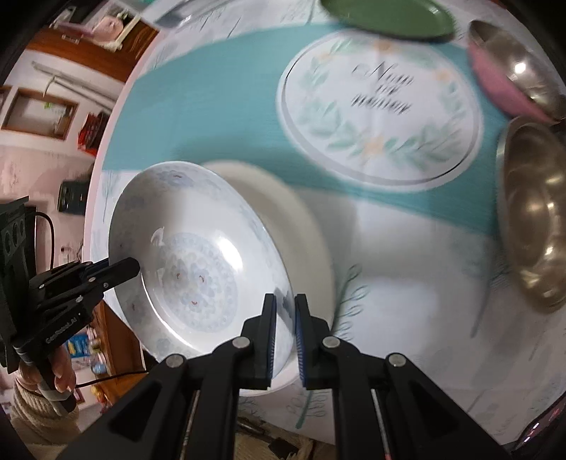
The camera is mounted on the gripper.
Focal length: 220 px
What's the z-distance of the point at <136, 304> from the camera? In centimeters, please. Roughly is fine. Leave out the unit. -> 17
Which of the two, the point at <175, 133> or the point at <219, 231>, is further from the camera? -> point at <175, 133>
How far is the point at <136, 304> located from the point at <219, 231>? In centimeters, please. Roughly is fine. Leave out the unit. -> 12
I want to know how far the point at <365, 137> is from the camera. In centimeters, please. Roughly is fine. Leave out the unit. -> 15
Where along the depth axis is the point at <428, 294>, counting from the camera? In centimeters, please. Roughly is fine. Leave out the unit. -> 14
